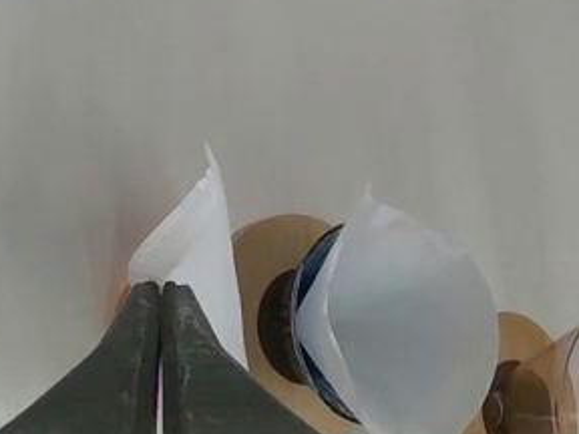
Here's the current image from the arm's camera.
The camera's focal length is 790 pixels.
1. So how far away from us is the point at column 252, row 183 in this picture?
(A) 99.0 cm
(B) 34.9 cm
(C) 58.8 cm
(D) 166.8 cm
C
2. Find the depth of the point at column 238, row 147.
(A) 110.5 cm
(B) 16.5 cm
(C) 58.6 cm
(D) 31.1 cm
C
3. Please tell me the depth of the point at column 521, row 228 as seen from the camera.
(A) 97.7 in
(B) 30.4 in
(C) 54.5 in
B
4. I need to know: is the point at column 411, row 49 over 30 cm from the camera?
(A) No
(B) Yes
B
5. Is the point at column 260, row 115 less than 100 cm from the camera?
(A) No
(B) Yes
B
